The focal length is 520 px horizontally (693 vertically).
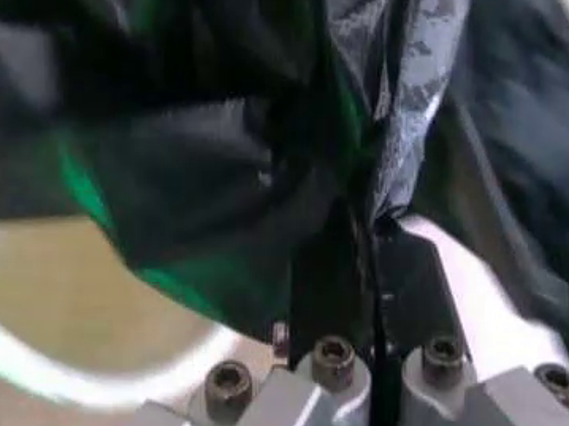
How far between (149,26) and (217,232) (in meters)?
0.041

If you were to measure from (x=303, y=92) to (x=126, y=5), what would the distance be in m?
0.046

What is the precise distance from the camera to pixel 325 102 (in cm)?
12.1

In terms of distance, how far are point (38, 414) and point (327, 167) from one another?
44.0 centimetres

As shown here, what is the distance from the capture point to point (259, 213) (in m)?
0.129

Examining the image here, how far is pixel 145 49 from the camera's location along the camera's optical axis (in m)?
0.127

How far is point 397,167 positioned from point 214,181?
1.76 inches

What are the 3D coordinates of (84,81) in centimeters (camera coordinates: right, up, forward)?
(-5.1, 2.5, 13.3)

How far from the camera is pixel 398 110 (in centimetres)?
11.8

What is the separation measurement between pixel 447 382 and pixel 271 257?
0.174 feet

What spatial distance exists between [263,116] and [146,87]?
3.0 centimetres

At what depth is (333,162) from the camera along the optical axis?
4.83 inches

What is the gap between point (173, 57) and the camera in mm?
128

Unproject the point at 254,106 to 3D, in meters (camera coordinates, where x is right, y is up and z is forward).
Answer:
(-0.007, 0.019, 0.126)

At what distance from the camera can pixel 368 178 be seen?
0.392ft

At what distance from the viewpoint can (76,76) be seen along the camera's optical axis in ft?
0.437

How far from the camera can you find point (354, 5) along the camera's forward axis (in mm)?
117

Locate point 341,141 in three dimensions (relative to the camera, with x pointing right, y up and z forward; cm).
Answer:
(1.4, 1.3, 12.1)
